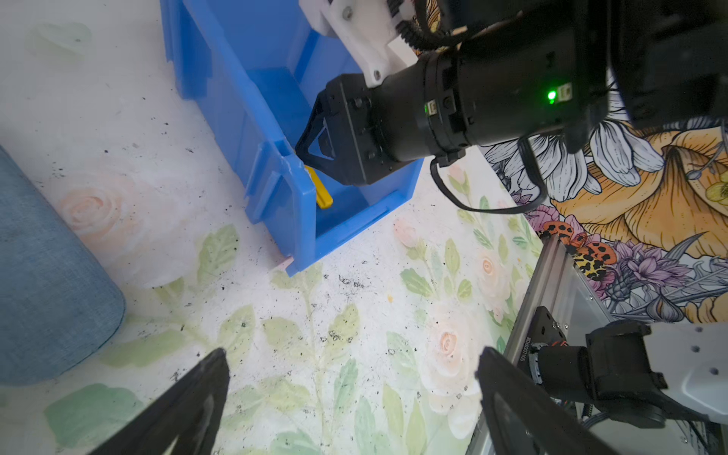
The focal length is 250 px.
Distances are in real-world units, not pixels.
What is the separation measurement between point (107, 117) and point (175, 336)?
7.24 inches

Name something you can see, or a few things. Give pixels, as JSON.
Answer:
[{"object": "handle", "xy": [323, 197]}]

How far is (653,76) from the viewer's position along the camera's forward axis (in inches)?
3.60

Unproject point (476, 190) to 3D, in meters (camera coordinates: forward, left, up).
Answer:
(0.463, -0.218, 0.051)

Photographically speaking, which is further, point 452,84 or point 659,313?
point 659,313

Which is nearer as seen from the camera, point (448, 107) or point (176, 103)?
point (448, 107)

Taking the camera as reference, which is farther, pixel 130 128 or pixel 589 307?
pixel 589 307

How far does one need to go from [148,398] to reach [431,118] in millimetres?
252

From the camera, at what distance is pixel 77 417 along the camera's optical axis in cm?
15.6

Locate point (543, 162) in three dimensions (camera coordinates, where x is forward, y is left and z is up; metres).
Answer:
(0.517, -0.381, 0.109)

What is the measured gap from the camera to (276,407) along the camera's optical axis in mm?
207

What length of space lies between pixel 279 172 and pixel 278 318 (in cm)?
13.1

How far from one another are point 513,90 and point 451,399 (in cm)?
30.0

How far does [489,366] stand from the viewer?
91 millimetres

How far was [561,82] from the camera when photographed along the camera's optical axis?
11.0 centimetres

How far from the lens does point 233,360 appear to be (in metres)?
0.20

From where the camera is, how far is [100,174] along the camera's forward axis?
0.20 metres

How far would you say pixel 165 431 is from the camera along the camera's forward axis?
0.206ft
